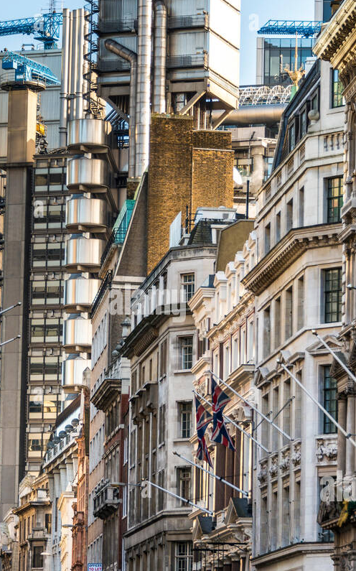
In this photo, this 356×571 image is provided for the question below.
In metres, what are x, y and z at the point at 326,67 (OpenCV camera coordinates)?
(5.33, -7.84, 62.62)

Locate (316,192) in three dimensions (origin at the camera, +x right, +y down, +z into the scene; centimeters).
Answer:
(501, -337, 6273)

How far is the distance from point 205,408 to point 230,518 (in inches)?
202

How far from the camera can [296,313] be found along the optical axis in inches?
2535

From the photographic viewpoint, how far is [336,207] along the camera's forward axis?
6238 centimetres

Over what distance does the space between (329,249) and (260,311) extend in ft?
29.8

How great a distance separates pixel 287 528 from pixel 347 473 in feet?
36.2

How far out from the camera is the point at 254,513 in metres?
70.6

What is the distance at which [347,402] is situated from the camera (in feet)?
179

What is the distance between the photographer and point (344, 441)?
5470 centimetres

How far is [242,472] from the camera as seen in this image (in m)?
73.5

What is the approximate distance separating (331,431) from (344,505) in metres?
9.68

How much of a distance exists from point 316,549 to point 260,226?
15.8 meters

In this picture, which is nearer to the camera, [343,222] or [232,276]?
[343,222]

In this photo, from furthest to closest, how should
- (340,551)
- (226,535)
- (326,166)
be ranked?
(226,535) → (326,166) → (340,551)

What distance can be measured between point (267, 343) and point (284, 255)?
601cm

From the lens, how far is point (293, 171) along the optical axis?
65.0 metres

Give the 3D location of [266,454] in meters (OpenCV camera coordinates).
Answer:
(3.55, 6.76, 69.28)

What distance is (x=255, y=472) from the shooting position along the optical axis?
7081 centimetres

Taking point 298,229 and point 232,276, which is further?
point 232,276

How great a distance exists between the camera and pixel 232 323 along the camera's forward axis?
7785 centimetres

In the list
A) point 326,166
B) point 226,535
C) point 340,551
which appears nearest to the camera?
point 340,551
